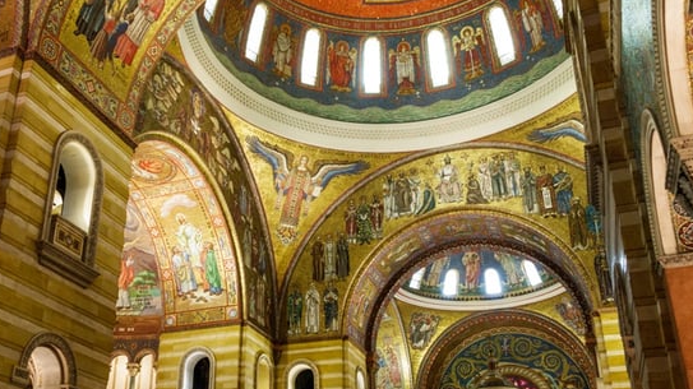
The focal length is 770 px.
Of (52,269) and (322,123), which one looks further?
(322,123)

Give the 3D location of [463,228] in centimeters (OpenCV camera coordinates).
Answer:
(363, 107, 2433)

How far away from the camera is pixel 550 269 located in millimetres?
24578

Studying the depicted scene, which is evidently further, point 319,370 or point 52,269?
point 319,370

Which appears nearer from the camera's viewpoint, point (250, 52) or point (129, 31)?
point (129, 31)

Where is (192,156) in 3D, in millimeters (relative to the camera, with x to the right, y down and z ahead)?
(-3807, -944, 18618)

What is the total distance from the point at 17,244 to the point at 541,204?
51.6ft

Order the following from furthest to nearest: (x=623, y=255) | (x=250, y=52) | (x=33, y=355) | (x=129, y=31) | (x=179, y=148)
(x=250, y=52), (x=179, y=148), (x=129, y=31), (x=33, y=355), (x=623, y=255)

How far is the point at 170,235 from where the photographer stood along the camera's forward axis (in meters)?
20.6

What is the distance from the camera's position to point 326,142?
22658 mm

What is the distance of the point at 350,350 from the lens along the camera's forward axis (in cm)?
2334

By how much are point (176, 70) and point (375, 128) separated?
701cm

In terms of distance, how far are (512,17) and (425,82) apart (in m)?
3.07

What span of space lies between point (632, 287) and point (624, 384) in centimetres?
1319

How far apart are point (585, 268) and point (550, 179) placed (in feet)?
8.82

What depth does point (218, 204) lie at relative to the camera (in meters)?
20.0

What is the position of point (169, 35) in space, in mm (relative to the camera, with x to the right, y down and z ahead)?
(-3536, -3183, 15011)

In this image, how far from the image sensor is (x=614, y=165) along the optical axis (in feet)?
29.5

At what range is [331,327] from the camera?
23145mm

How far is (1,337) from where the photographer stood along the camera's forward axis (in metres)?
10.6

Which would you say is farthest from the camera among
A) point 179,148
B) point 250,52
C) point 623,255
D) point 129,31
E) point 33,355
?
point 250,52

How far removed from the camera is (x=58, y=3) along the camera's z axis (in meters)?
12.6

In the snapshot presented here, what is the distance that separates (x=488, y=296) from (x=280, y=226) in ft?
49.5
